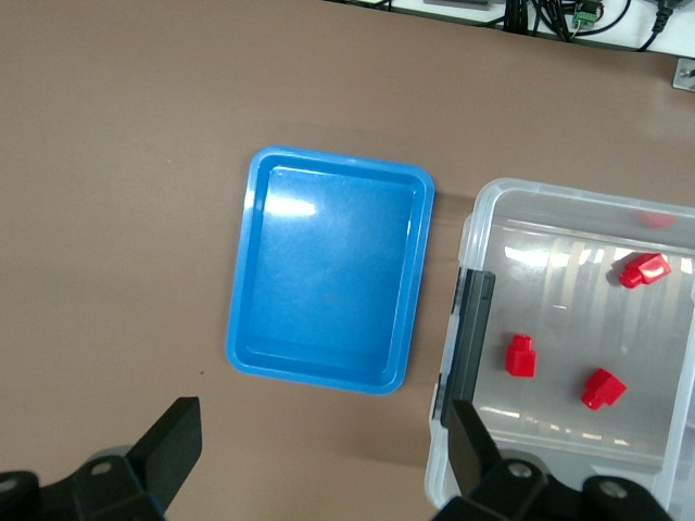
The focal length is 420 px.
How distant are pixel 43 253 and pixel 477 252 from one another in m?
0.635

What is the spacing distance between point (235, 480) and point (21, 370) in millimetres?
376

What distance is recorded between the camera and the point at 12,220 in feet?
2.093

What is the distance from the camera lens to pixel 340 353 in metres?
0.637

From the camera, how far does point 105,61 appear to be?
619 mm

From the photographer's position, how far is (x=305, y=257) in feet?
2.062

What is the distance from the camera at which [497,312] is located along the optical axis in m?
0.625

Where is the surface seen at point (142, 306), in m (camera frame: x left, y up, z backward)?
(0.319, -0.064, -0.642)

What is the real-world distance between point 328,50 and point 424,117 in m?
0.170

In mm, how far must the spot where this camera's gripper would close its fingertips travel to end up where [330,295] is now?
468

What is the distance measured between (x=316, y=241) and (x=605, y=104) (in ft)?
1.525

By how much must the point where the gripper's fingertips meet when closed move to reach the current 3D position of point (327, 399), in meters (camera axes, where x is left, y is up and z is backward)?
(0.026, -0.144, -0.479)

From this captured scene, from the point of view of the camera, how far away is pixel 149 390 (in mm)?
650

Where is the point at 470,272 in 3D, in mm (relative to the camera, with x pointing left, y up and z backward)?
(-129, -8, -452)

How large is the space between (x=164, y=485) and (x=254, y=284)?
0.519 metres

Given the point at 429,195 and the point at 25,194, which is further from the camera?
the point at 25,194

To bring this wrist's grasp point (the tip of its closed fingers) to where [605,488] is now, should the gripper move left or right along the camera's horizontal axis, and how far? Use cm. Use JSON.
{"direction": "right", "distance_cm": 6.8}

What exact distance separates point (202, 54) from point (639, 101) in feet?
2.098

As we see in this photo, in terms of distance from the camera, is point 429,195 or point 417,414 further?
point 417,414

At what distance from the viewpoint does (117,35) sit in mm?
616

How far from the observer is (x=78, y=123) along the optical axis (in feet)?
2.053

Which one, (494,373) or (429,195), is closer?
(429,195)

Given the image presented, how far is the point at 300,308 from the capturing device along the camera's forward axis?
24.96 inches

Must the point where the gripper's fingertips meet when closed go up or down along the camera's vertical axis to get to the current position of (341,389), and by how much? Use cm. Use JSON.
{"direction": "down", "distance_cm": 11.9}

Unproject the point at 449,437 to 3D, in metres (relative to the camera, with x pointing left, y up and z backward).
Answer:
(-0.035, -0.062, -0.149)
